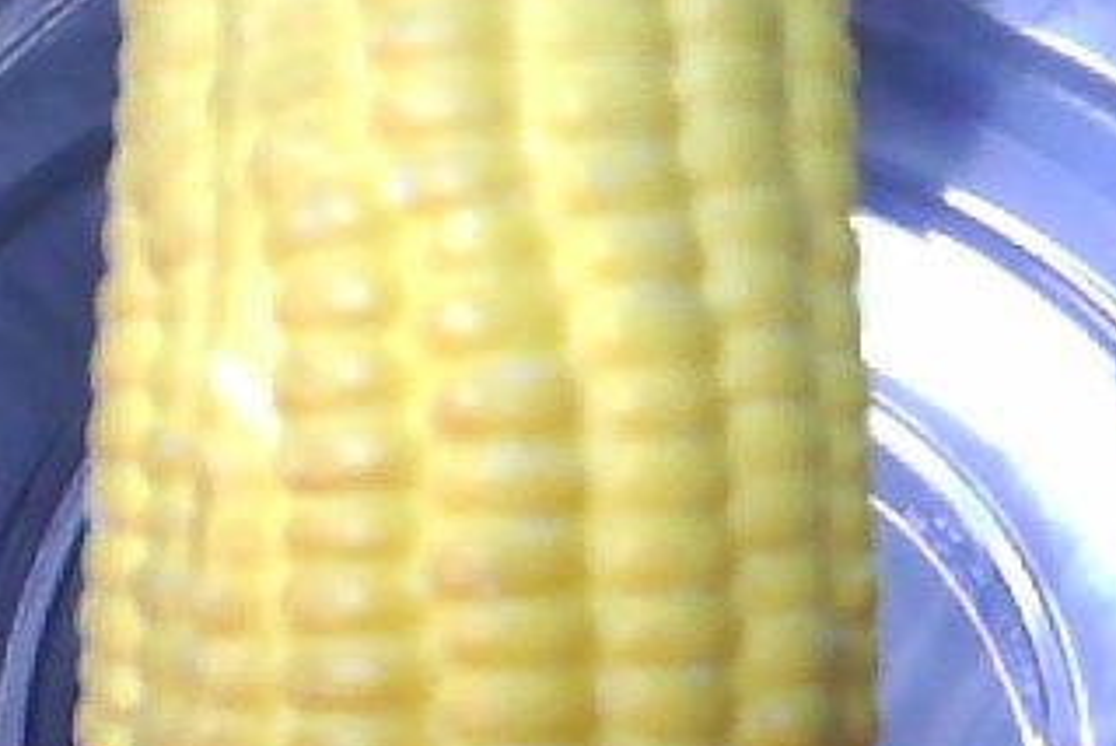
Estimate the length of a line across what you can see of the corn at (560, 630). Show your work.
Physical span ≈ 4.1 cm
Opposite edges: (85, 630), (869, 630)
Span in the image = 869 − 85 = 784 px
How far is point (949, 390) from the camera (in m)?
0.254
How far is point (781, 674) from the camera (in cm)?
8.5
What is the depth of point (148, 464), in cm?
8.9
